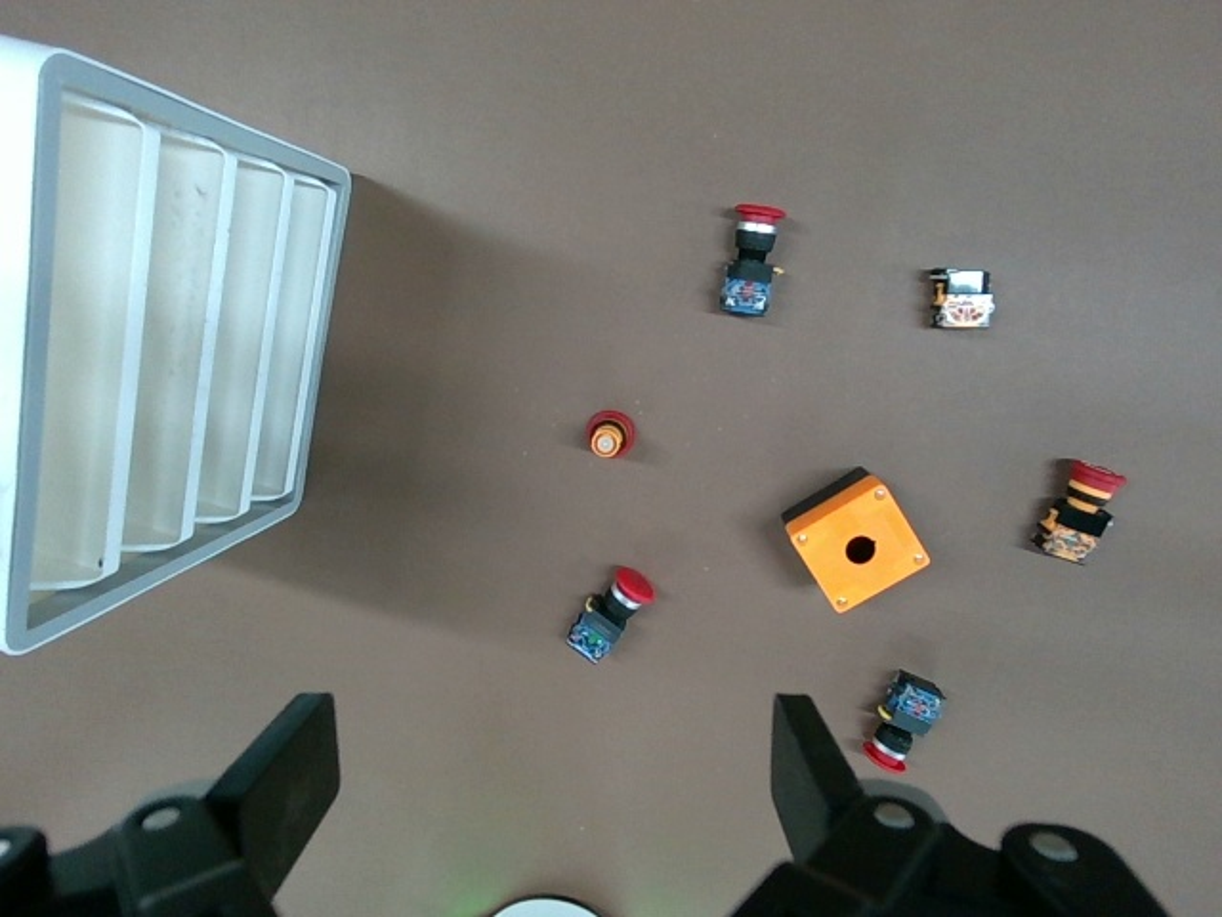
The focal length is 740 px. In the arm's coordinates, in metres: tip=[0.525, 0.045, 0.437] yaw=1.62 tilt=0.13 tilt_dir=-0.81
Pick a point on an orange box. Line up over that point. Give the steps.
Orange box: pixel (854, 539)
Where the gripper would land: (659, 449)
Error right in the image ≈ 0.145 m
Error up in the image ≈ -0.061 m
Image right, in the arm's axes = (cos(yaw), sin(yaw)) = (cos(1.62), sin(1.62)) = (-0.049, 0.999)
Image up, in the arm's axes = (-sin(yaw), cos(yaw)) = (-0.999, -0.049)
Move = error right × image right + error up × image up = 0.145 × (-0.049, 0.999) + (-0.061) × (-0.999, -0.049) = (0.054, 0.148) m
Goal = tip + move = (0.525, 0.045) + (0.054, 0.148) = (0.579, 0.193) m
Distance to move = √(0.054² + 0.148²) = 0.158 m
Lined up to begin with (within 0.02 m)? 0.158 ≥ 0.02, so no
